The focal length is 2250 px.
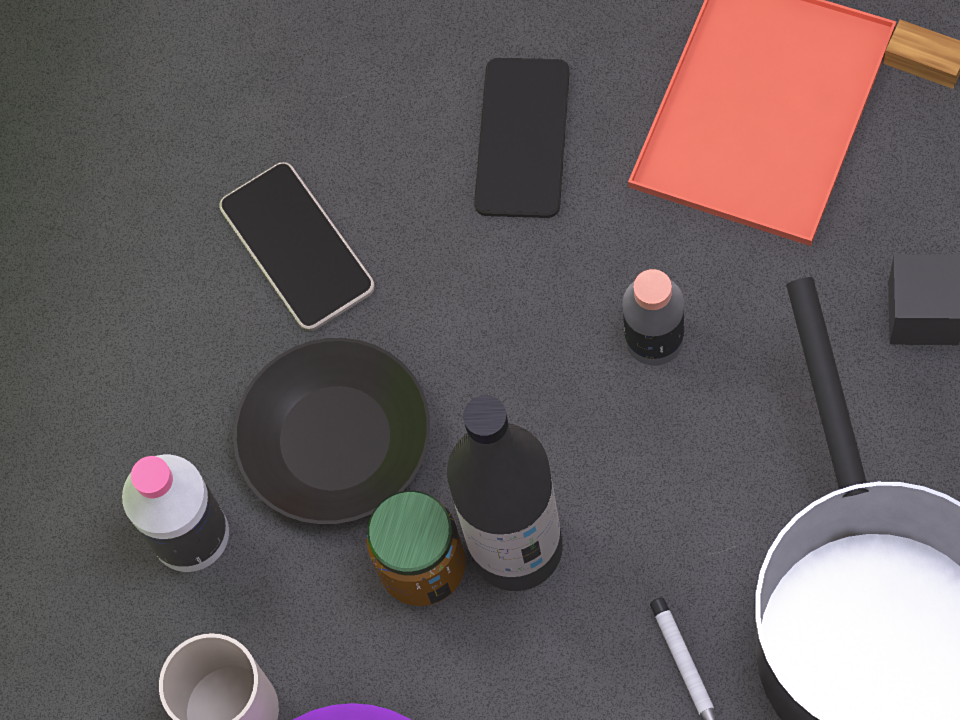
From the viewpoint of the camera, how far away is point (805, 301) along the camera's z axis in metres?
1.741

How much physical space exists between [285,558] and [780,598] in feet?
1.324

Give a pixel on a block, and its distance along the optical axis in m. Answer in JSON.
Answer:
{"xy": [924, 299], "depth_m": 1.825}

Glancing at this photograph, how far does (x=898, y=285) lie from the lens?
6.008 feet

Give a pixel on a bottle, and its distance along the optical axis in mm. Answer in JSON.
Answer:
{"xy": [653, 318], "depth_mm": 1808}

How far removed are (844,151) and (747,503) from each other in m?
0.326

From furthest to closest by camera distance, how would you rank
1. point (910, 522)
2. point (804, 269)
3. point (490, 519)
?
point (804, 269)
point (910, 522)
point (490, 519)

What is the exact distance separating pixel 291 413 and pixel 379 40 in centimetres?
36.5

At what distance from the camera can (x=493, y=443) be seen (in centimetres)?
157.1

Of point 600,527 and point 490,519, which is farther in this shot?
point 600,527

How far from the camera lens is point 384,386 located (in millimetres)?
1887

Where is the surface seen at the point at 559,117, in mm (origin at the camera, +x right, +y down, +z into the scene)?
(70, -212, 1971)

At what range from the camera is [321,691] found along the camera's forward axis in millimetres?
1803

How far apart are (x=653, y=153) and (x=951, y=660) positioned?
1.662ft

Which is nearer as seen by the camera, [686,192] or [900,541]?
[900,541]

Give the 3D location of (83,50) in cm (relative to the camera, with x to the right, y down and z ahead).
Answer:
(-36.1, -28.2, 204.9)

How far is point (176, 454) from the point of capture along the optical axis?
6.206 ft

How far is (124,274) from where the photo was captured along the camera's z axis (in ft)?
6.429

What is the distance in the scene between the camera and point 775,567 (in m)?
1.745
